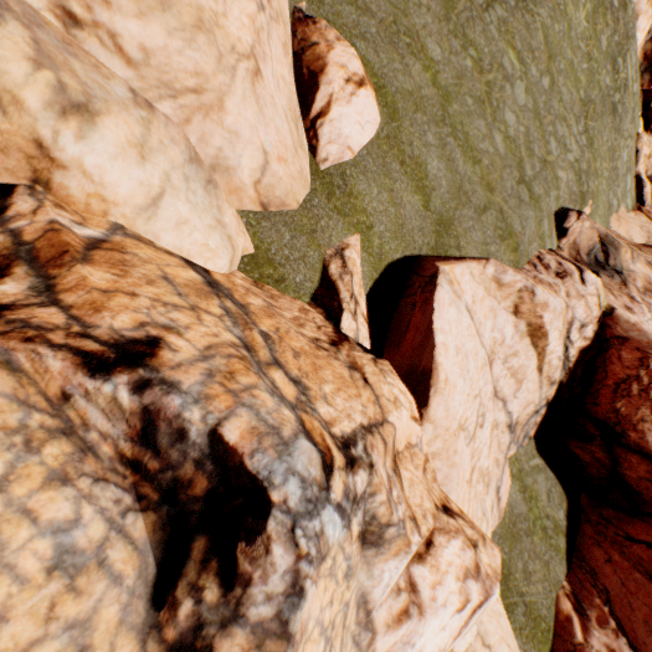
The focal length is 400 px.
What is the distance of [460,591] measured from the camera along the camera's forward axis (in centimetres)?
492

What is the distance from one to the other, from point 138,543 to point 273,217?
6124 millimetres

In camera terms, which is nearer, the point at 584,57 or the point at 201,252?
the point at 201,252

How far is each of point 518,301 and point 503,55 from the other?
33.9ft

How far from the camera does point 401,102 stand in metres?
11.1

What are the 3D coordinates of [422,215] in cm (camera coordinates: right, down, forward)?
(260, -297, 1081)

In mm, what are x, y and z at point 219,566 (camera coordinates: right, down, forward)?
(-782, 1760, 2863)

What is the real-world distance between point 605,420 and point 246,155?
1434 cm

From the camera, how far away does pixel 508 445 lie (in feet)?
42.2

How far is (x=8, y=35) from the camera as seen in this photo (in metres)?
3.63

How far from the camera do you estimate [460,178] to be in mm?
12108

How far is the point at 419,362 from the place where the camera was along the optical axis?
8.39 metres

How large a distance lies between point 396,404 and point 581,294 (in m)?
11.4

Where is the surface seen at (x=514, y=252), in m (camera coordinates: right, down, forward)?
(6.16, -2.38, 13.20)

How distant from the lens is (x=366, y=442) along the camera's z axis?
4.66 m

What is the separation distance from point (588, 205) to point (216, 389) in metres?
22.3

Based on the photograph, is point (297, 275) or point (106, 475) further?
point (297, 275)

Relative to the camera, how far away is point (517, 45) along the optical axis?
16.1m

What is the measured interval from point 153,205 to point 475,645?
11.1 meters

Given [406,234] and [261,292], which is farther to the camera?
[406,234]

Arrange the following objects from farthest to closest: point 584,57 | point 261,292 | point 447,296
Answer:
point 584,57 > point 447,296 > point 261,292

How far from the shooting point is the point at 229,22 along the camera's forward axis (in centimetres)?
687

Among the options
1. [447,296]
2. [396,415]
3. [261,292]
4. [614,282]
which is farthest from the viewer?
[614,282]
